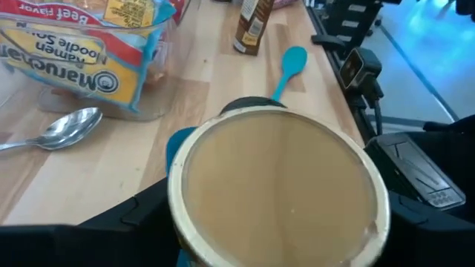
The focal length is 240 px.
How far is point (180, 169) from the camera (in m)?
0.070
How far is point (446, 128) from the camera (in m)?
0.631
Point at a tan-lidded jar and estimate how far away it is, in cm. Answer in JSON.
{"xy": [276, 190], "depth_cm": 7.1}
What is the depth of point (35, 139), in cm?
21.9
